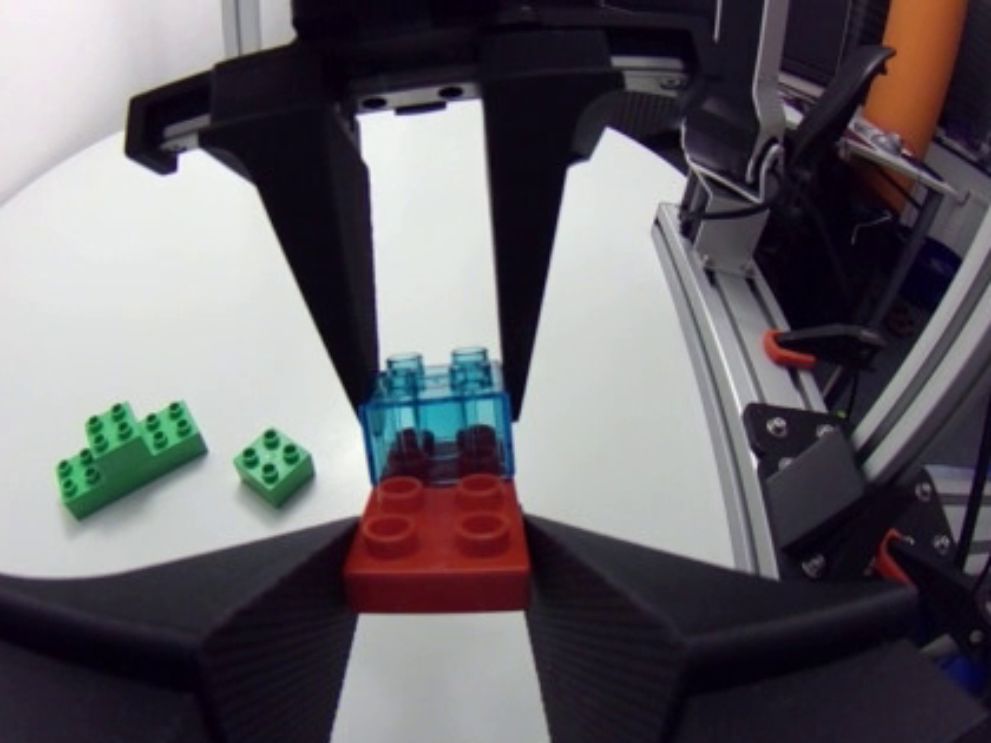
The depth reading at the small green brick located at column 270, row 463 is 27 centimeters.
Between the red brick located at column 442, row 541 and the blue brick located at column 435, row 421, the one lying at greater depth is the blue brick.
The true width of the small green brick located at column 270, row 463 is 4 centimeters.
